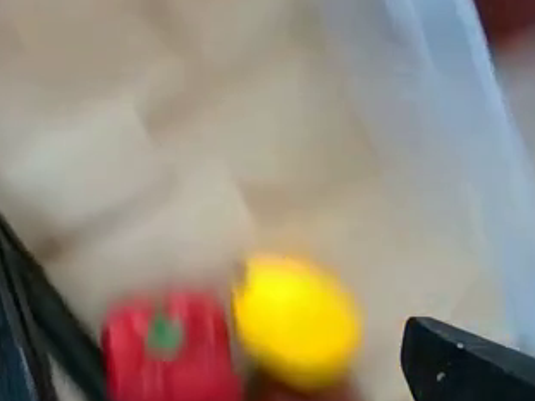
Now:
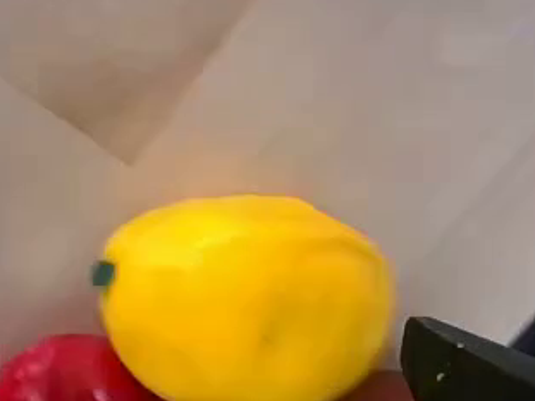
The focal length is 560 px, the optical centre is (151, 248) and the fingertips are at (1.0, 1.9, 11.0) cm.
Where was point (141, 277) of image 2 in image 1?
[258, 298]
